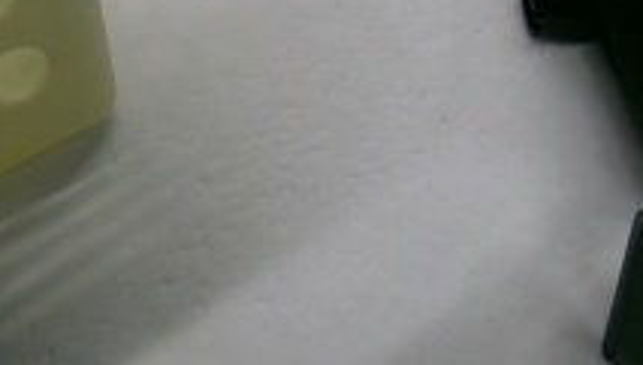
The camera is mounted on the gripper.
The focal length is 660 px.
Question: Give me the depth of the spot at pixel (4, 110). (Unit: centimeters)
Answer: About 8.7 centimeters from the camera.

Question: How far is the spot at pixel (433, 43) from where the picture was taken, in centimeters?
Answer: Roughly 12.5 centimeters from the viewpoint.

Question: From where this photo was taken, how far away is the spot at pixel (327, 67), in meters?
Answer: I'd say 0.120 meters.

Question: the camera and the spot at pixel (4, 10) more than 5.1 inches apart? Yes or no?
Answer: no

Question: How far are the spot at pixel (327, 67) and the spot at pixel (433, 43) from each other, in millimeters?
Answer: Roughly 21 millimeters in a straight line.

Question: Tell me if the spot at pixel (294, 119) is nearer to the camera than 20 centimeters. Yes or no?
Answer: yes

